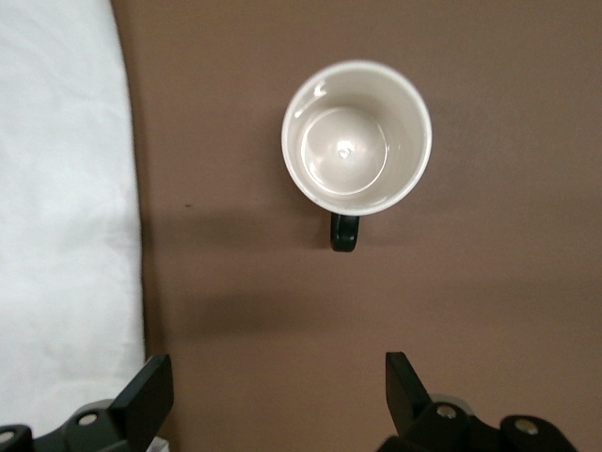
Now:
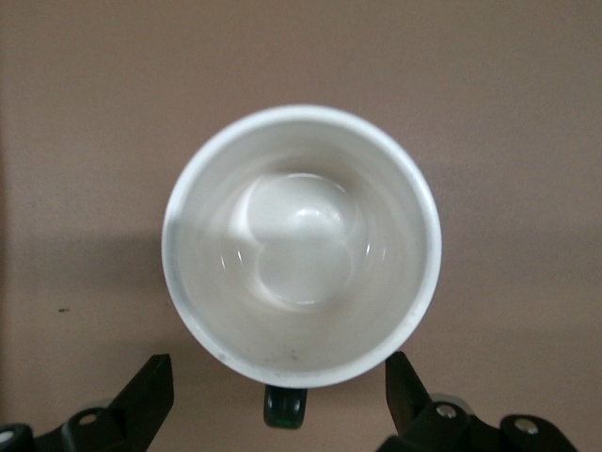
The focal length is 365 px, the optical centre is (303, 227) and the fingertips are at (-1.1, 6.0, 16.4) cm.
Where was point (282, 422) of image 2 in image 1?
[343, 245]
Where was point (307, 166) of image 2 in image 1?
[346, 102]
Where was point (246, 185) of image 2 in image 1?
[308, 117]
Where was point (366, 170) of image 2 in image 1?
[387, 101]
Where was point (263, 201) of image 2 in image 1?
[318, 128]
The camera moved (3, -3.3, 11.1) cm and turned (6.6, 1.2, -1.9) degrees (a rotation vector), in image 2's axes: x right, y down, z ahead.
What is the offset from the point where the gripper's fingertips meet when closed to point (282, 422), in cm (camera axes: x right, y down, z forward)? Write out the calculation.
Same point in image 1: (343, 245)
Lens distortion: small
Corrected for the turn = (343, 245) rotated by (-6.6, -1.2, 1.9) degrees = (334, 289)
Parallax in y = 289 - 422 = -133 px
Pixels from centre = 289 - 227 = 62 px
Depth = (focal length × move down - pixels from centre × move ahead) / parallax = (365 × (-3.3) - 62 × 11.1) / (-133) = (-1204.5 - 688.2) / (-133) = -1892.7 / (-133) = 14.2 cm
Right of the camera = (x - centre x) × depth / focal length = (282 - 303) × 14.2 / 365 = -0.8 cm
Down from the camera = (y - centre y) × depth / focal length = (422 - 227) × 14.2 / 365 = 7.6 cm
From the fingertips = (right, down, depth) - fingertips = (-0.8, 7.6, 14.2) - (-1.1, 6.0, 16.4) = (0.3, 1.6, -2.2) cm
Between the fingers? maybe
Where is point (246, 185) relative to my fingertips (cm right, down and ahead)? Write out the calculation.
Same point in image 1: (308, 117)
Lens distortion: small
Corrected for the turn = (308, 117) rotated by (-6.6, -1.2, 1.9) degrees = (303, 162)
Parallax in x = 303 - 246 = 57 px
Pixels from centre = 303 - 303 = 0 px
Depth = (focal length × move right - pixels from centre × move ahead) / parallax = (365 × 3 - 0 × 11.1) / 57 = (1095 - 0) / 57 = 1095 / 57 = 19.2 cm
Right of the camera = (x - centre x) × depth / focal length = (246 - 303) × 19.2 / 365 = -3.0 cm
Down from the camera = (y - centre y) × depth / focal length = (185 - 227) × 19.2 / 365 = -2.2 cm
From the fingertips = (right, down, depth) - fingertips = (-3.0, -2.2, 19.2) - (-1.1, 6.0, 16.4) = (-1.9, -8.2, 2.8) cm
Between the fingers? no
